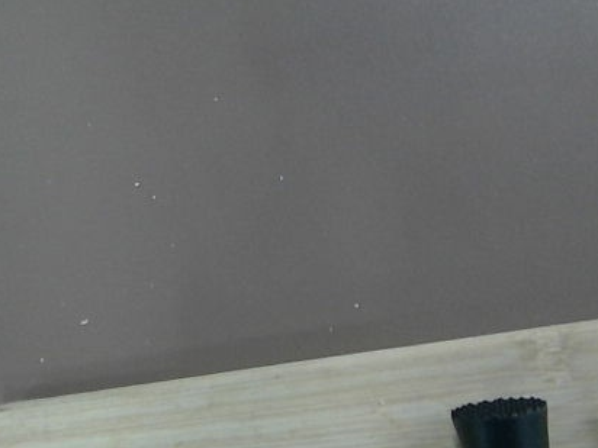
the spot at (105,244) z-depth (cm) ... 32.6
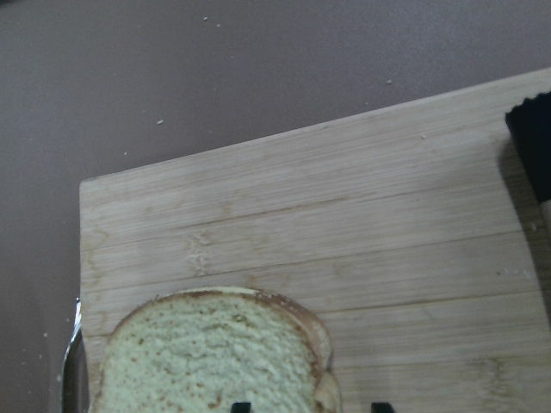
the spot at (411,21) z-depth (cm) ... 20.4
